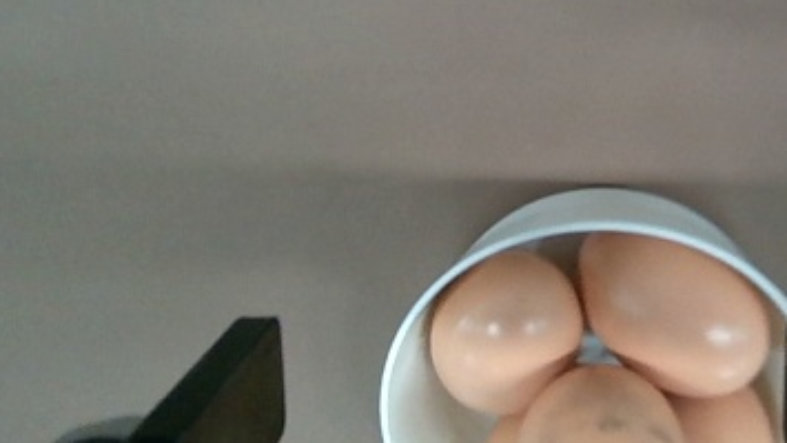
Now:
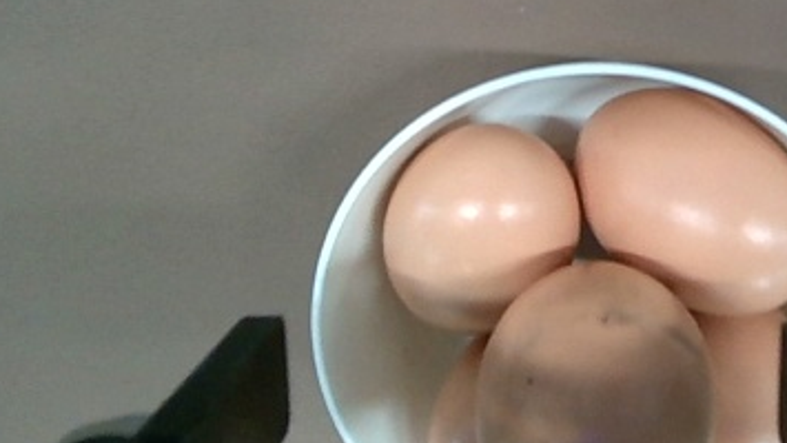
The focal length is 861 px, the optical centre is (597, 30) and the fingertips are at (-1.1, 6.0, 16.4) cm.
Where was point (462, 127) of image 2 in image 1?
[487, 262]
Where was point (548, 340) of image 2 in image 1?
out of view
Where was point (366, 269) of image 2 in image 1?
[420, 367]
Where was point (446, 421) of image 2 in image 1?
out of view
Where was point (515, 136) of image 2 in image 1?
[529, 265]
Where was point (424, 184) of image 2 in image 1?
[461, 307]
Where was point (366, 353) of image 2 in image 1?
[422, 429]
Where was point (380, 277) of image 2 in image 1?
[430, 373]
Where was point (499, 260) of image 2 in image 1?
[523, 365]
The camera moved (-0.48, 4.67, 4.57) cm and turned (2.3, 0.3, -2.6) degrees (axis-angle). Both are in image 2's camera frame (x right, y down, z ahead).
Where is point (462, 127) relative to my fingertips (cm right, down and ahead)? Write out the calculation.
Match in image 1: (487, 262)
Lens distortion: small
With the camera's turn undone = (487, 262) rotated by (-2.3, -0.3, 2.6) degrees = (470, 294)
Shift in y = 294 - 127 = 167 px
Pixels from centre = 294 - 30 = 264 px
Depth = (focal length × move down - pixels from centre × move ahead) / shift = (861 × 4.67 - 264 × 4.57) / 167 = (4020.87 - 1206.48) / 167 = 2814.39 / 167 = 16.9 cm
Right of the camera = (x - centre x) × depth / focal length = (462 - 597) × 16.9 / 861 = -2.6 cm
Down from the camera = (y - centre y) × depth / focal length = (127 - 30) × 16.9 / 861 = 1.9 cm
Offset = (right, down, depth) - fingertips = (-2.6, 1.9, 16.9) - (-1.1, 6.0, 16.4) = (-1.5, -4.1, 0.5) cm
Would the fingertips close on that exact spot? no
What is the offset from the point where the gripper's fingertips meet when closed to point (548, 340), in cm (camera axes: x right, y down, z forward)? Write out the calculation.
Match in image 1: out of view, so can't triangulate
Depth ≈ 14.2 cm
Right of the camera = (x - centre x) × depth / focal length = (548 - 597) × 14.2 / 861 = -0.8 cm
Down from the camera = (y - centre y) × depth / focal length = (340 - 30) × 14.2 / 861 = 5.1 cm
Offset = (right, down, depth) - fingertips = (-0.8, 5.1, 14.2) - (-1.1, 6.0, 16.4) = (0.3, -0.9, -2.2) cm
Would the fingertips close on that exact spot? maybe
